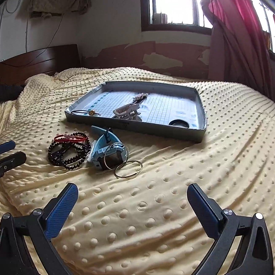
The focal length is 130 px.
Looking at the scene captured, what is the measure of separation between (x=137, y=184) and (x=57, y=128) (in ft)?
0.812

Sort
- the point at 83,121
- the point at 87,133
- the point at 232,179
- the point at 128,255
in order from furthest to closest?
the point at 83,121
the point at 87,133
the point at 232,179
the point at 128,255

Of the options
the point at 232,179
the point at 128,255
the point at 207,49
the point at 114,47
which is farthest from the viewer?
the point at 114,47

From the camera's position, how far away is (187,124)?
0.280m

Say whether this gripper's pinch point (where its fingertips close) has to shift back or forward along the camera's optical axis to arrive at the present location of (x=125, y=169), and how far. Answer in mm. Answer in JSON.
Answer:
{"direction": "forward", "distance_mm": 67}

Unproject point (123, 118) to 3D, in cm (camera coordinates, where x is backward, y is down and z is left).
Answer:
(-27.2, -4.1, 2.9)

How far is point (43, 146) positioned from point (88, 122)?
0.120 m

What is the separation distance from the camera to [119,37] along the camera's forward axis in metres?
1.041

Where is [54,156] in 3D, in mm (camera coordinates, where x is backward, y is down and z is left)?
(-212, 34, 160)

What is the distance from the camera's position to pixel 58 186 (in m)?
0.169

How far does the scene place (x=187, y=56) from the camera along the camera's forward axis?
0.903 m

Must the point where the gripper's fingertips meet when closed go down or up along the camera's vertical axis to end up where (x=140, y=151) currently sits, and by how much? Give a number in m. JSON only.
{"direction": "up", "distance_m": 0.022}

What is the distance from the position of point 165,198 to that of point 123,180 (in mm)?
62

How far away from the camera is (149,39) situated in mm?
952

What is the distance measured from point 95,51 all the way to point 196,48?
1.085 meters

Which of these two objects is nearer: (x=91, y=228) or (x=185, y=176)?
(x=91, y=228)

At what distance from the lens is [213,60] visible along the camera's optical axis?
0.773 m

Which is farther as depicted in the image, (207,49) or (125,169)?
(207,49)

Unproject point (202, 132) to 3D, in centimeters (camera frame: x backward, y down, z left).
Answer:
(-22.4, -1.1, -12.1)

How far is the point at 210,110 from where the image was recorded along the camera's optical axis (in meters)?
0.331

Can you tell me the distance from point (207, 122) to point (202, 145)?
100mm

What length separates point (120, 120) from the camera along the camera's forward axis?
10.15 inches

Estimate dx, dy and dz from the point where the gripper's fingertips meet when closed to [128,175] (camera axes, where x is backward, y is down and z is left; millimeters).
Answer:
(-54, 8, 8)

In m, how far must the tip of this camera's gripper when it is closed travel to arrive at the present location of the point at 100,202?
0.056

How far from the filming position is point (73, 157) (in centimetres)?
21.8

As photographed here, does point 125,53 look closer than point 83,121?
No

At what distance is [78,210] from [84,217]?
0.014 metres
